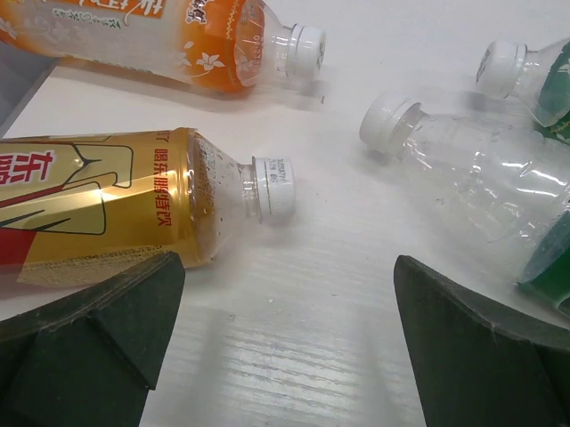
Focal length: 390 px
more remote of the gold-and-red labelled bottle seen at column 77, row 200 and the orange bottle seen at column 157, row 30:
orange bottle
deeper of the surface at column 304, row 295 and the surface at column 442, row 312:
surface at column 304, row 295
the surface at column 320, row 390 distance to camera (m):
0.173
